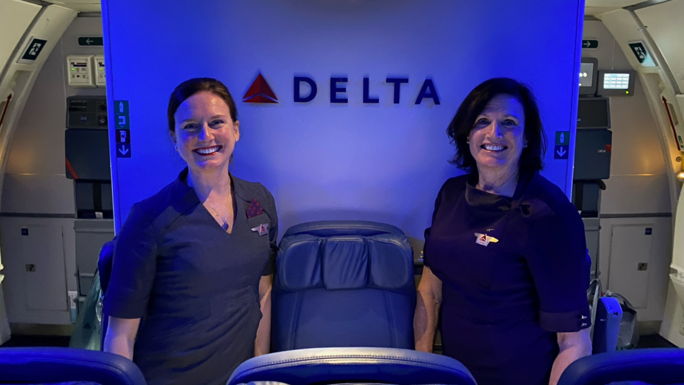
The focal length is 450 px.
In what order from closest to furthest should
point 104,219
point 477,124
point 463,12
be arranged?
point 477,124, point 463,12, point 104,219

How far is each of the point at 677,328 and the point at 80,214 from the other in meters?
5.55

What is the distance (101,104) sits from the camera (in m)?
3.79

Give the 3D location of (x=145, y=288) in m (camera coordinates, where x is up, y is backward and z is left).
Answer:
(-0.32, -1.53, 0.67)

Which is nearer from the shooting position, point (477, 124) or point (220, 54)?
point (477, 124)

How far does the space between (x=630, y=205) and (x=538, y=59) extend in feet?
9.61

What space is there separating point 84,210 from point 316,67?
2.71m

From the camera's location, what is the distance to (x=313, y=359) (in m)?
0.96

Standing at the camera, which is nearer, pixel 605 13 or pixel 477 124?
pixel 477 124

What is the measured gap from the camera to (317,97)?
2.29 m

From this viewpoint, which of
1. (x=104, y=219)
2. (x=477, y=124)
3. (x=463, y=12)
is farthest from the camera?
(x=104, y=219)

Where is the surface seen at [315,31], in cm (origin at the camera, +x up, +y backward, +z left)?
(79, -222, 13)

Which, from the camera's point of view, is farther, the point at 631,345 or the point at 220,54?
the point at 631,345

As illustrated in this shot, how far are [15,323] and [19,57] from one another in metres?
2.57

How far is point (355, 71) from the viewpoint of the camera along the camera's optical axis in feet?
7.43

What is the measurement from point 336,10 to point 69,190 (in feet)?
11.1

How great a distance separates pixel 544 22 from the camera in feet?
7.44

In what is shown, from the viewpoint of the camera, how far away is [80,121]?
378 centimetres

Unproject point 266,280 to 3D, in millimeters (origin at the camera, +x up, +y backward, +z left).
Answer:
(-387, -1977, 331)

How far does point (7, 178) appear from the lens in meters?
4.25

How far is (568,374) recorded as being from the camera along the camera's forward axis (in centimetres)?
106

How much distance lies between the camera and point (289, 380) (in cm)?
97

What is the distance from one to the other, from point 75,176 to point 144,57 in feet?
6.60
